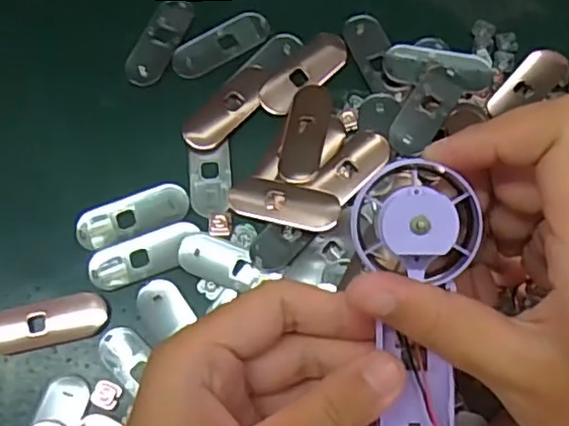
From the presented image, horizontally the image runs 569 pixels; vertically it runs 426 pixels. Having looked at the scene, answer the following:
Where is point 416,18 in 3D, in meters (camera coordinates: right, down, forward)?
(0.065, -0.095, 0.318)

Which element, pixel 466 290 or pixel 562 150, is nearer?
pixel 562 150

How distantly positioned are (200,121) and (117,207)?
0.054 metres

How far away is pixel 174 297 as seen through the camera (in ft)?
0.901

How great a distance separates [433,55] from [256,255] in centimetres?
12.6

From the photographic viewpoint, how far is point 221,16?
1.053 ft

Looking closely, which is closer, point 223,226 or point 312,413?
point 312,413

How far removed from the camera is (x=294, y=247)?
0.911 feet

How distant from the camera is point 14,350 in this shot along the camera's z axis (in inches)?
10.41

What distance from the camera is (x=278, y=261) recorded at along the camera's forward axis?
0.900ft

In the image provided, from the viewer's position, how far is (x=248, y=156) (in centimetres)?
29.7

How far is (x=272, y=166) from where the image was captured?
0.290 m

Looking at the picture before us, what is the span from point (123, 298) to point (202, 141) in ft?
0.254

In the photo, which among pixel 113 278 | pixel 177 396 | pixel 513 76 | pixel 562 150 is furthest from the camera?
pixel 513 76

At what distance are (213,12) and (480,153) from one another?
0.182m

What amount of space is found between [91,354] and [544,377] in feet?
0.576

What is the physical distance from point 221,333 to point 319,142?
122 mm

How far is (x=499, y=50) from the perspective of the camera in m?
0.312

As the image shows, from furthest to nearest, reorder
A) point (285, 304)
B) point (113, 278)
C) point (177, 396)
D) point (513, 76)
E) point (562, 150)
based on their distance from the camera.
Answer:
point (513, 76)
point (113, 278)
point (285, 304)
point (177, 396)
point (562, 150)

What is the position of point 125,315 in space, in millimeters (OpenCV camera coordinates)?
(-67, 43, 275)

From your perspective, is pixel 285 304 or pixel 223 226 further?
pixel 223 226

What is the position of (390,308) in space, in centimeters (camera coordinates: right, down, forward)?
(3.0, 2.7, 18.6)

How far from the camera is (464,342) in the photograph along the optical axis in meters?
0.189
